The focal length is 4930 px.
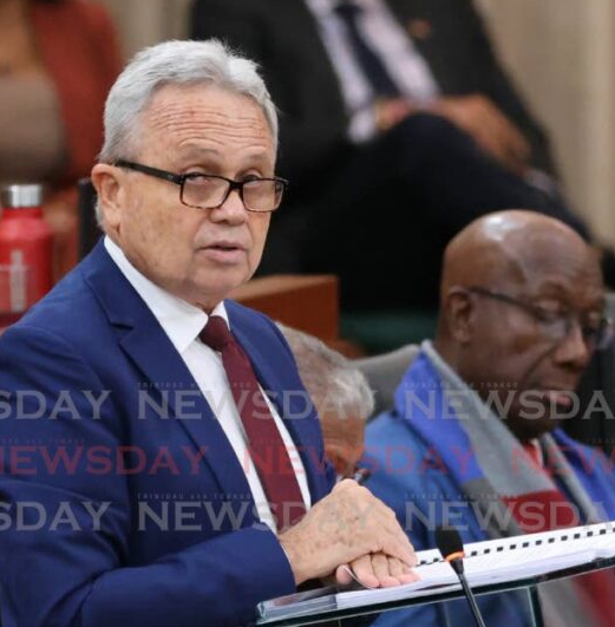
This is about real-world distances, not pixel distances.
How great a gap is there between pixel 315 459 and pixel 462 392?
1318 millimetres

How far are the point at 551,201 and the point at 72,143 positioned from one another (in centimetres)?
89

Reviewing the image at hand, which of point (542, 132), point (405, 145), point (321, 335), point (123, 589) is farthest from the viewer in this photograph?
point (542, 132)

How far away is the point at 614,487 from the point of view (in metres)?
6.24

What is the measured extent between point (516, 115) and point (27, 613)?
6156 mm

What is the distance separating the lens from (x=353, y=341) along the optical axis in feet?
27.7

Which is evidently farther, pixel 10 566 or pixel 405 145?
pixel 405 145

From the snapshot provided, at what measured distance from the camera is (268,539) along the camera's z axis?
415 centimetres

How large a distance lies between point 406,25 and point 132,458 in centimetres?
580

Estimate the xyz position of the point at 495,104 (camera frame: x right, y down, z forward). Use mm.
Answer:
(387, -431, 10176)

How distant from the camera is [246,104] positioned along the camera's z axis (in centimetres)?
437

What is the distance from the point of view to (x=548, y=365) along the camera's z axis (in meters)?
5.92

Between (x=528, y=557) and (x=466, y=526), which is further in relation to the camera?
(x=466, y=526)

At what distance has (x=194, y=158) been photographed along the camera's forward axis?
4.27 metres

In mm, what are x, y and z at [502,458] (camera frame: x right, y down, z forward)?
(230, 172, 5835)

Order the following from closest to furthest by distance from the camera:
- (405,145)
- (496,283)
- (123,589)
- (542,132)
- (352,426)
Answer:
(123,589), (352,426), (496,283), (405,145), (542,132)

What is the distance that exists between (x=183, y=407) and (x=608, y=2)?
23.0 ft

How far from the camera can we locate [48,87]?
9066 mm

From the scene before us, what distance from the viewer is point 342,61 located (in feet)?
31.7

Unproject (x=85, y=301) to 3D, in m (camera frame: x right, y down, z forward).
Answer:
(-0.19, -0.01, 4.30)

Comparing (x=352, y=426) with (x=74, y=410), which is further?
(x=352, y=426)

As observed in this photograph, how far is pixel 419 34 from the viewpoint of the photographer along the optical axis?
9.93 meters

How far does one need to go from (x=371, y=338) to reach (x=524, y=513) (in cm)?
268
